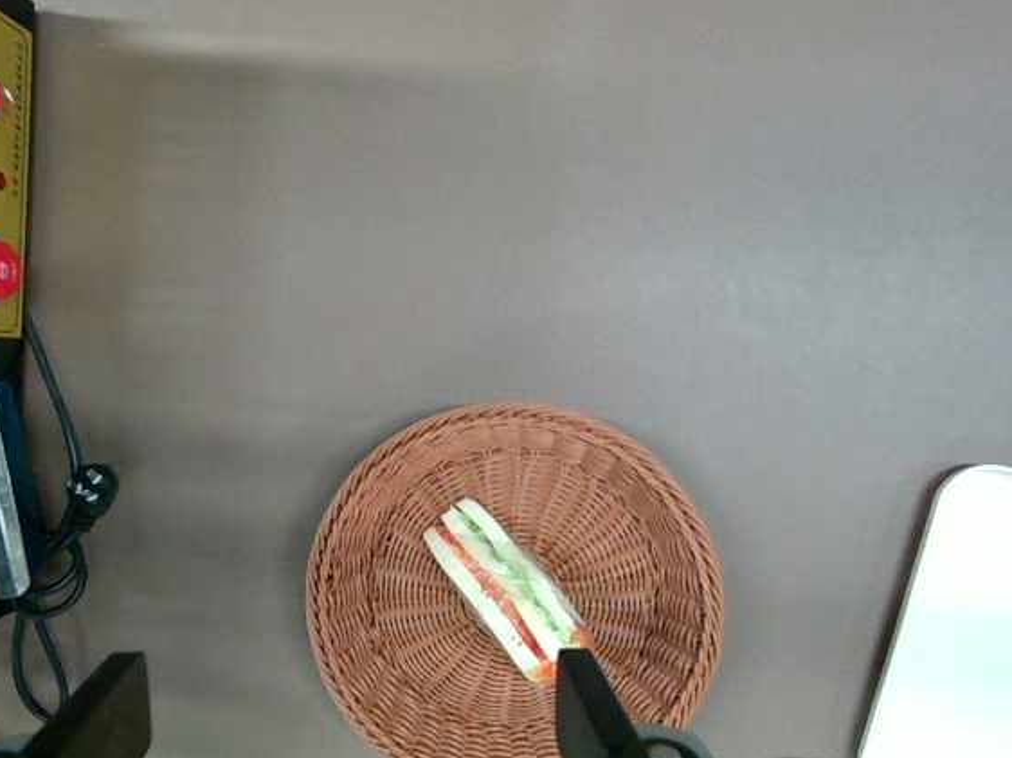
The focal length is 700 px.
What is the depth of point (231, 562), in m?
0.567
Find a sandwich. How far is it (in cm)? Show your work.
Location: (501, 587)
Edges: (475, 613), (539, 564)
Apparent size = √((539 − 475)² + (613 − 564)²) = 81 px
Real size ≈ 5.3 cm
Distance = focal length × real size ÷ apparent size = 700 × 5.3 ÷ 81 = 45.8 cm
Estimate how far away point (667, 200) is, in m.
0.502
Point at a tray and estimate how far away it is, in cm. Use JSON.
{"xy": [955, 654], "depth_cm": 50.9}
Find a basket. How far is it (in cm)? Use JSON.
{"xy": [380, 686], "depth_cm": 53.3}
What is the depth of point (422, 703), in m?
0.543
